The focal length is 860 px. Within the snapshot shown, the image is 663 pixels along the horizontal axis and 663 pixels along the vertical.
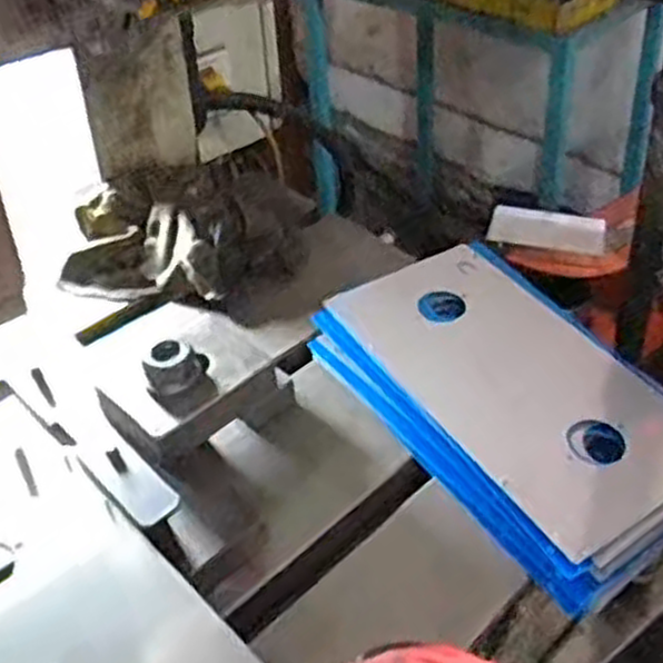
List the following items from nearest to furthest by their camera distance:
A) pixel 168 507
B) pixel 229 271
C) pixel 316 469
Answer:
1. pixel 168 507
2. pixel 316 469
3. pixel 229 271

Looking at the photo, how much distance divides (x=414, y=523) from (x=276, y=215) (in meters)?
0.335

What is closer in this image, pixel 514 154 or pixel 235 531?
pixel 235 531

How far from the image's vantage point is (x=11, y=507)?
0.550m

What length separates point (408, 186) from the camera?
2.463 meters

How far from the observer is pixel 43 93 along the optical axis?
2.717 feet

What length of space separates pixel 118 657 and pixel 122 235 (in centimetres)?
43.6

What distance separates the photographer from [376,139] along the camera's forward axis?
2.599 metres

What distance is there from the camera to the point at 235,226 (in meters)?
0.792

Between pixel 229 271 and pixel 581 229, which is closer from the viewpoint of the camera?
pixel 229 271

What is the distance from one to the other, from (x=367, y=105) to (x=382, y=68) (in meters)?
0.134

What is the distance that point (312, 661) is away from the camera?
0.546m

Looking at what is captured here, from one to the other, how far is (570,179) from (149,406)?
1.648m

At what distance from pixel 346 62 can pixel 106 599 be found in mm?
2258

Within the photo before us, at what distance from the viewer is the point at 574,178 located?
2.046 meters

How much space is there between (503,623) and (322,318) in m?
0.265

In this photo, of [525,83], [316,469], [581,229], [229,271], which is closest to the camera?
[316,469]

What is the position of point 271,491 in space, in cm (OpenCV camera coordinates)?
(-3.8, 10.5, 61.3)

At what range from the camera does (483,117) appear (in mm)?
2151

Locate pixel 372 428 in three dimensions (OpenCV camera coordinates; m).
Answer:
(0.032, 0.068, 0.648)

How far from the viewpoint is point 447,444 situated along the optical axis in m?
0.595

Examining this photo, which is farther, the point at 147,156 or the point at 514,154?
the point at 514,154

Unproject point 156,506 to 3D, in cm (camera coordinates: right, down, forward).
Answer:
(-10.0, 9.9, 53.6)
